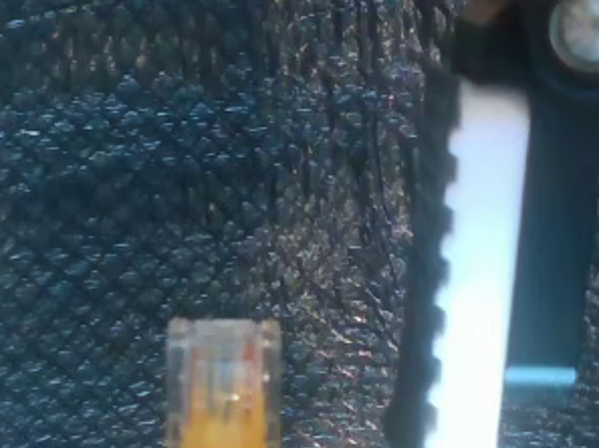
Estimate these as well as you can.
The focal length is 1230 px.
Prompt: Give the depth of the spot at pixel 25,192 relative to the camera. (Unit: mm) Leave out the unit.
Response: 439

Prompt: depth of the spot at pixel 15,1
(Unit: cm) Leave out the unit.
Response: 44.2

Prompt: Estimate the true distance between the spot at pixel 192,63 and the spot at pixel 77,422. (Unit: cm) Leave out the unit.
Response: 13.6

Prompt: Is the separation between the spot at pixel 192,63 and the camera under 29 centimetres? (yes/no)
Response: No.

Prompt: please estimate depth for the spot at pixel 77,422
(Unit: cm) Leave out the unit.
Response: 43.2

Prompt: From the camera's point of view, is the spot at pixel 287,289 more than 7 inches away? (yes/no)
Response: Yes.

